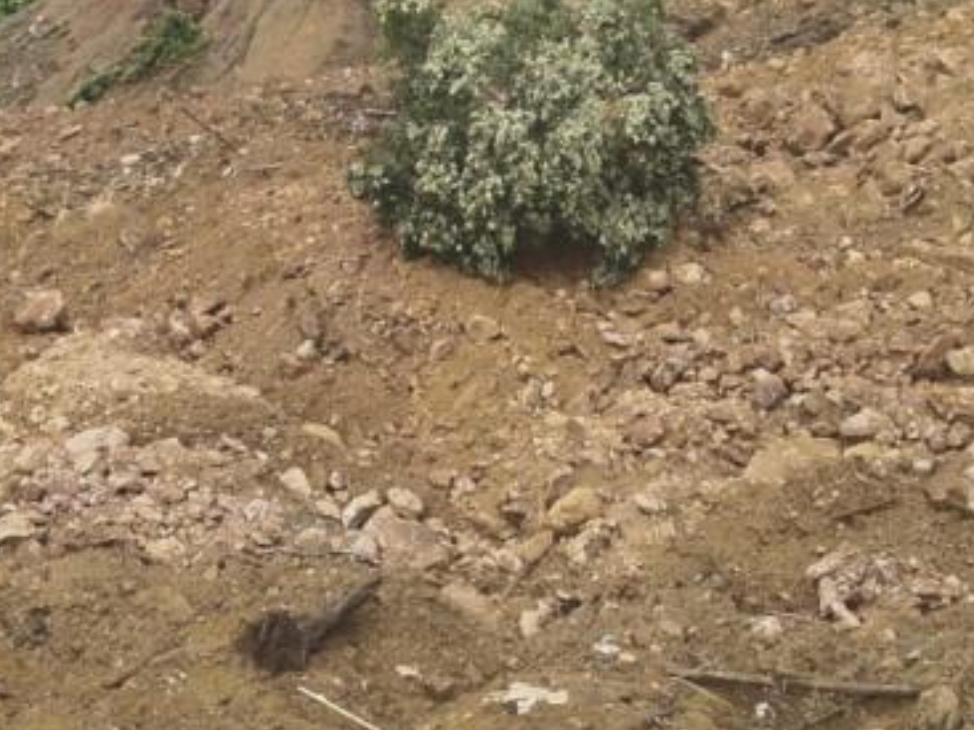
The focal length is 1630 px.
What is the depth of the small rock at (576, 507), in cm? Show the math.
Endpoints: (547, 527), (599, 492)
True size ~ 33.0 cm
Apparent size = sqrt((599 - 547)**2 + (527 - 492)**2) = 63 px
Distance = focal length * true size / apparent size = 1630 * 33.0 / 63 = 853.8 cm
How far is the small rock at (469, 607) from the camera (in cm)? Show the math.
Endpoints: (441, 586), (498, 623)
True size ~ 33.4 cm
Apparent size = sqrt((498 - 441)**2 + (623 - 586)**2) = 68 px
Distance = focal length * true size / apparent size = 1630 * 33.4 / 68 = 800.6 cm
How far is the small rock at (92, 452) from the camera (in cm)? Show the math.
Endpoints: (71, 465), (125, 431)
True size ~ 35.6 cm
Apparent size = sqrt((125 - 71)**2 + (465 - 431)**2) = 64 px
Distance = focal length * true size / apparent size = 1630 * 35.6 / 64 = 906.7 cm
